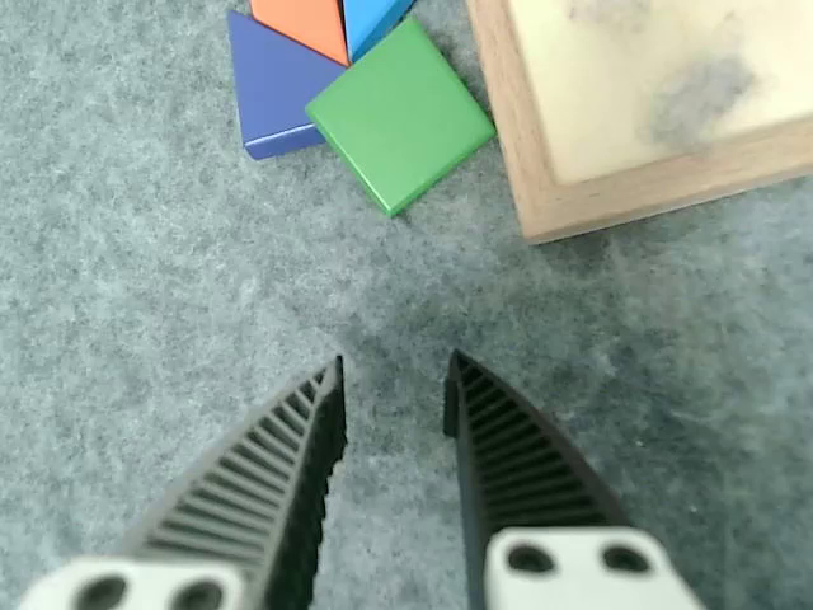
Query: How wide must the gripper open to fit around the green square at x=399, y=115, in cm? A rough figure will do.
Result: roughly 3 centimetres
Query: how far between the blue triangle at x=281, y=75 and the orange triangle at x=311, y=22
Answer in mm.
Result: That's roughly 17 millimetres.
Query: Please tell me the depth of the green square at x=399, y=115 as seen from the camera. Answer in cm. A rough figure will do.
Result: The green square at x=399, y=115 sits about 14 centimetres away.
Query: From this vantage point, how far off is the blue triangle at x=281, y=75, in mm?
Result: It's 160 millimetres away.
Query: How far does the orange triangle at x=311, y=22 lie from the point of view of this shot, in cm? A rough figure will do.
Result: 16 centimetres or so.
